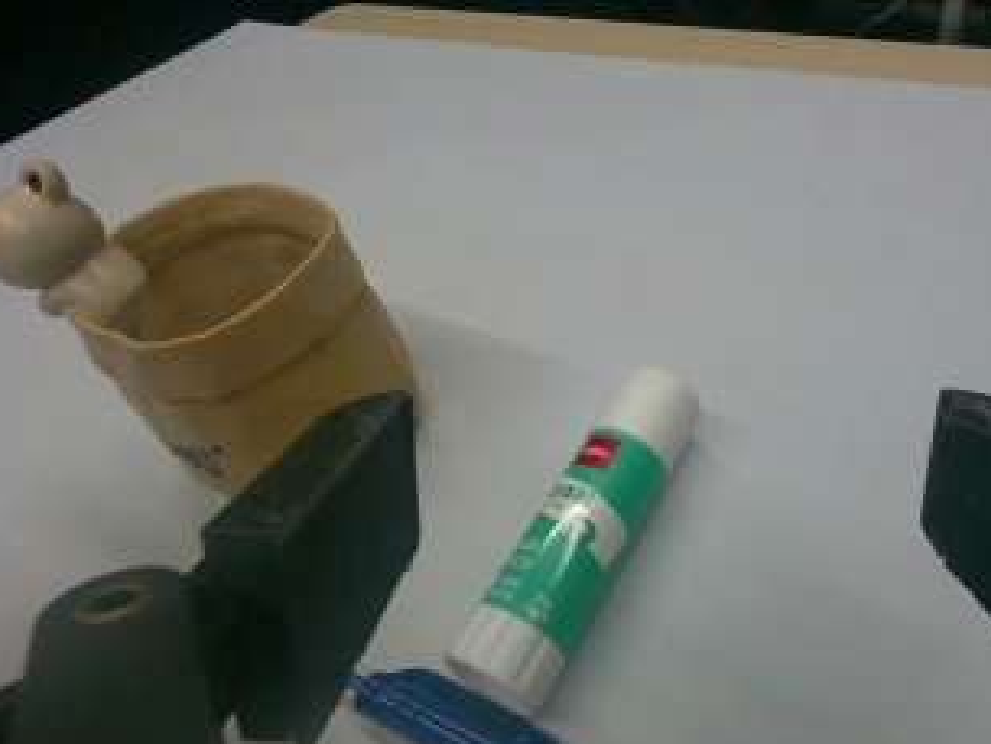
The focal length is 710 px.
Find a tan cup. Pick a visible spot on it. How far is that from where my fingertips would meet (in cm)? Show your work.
Where the fingertips would meet: pixel (662, 442), depth ≈ 11.2 cm
Tan cup: pixel (261, 342), depth ≈ 16.8 cm
Ahead = object depth - fingertip depth = 16.8 - 11.2 = 5.6 cm
Right of the fingertips ≈ -9.1 cm
Down from the fingertips ≈ -2.0 cm
Straight-line distance = √(ahead² + right² + down²) = √(5.6² + (-9.1)² + (-2.0)²) = 10.9 cm
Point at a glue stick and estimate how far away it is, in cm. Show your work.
Position in the image: (534, 615)
Edges: (539, 512), (617, 558)
Size in pixels = √((617 - 539)² + (558 - 512)²) = 91 px
Physical size ≈ 2.2 cm
Depth = focal length × physical size / size in pixels = 710 × 2.2 / 91 = 17.2 cm
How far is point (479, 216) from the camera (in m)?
0.320
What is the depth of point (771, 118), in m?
0.341
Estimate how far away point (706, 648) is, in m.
0.172
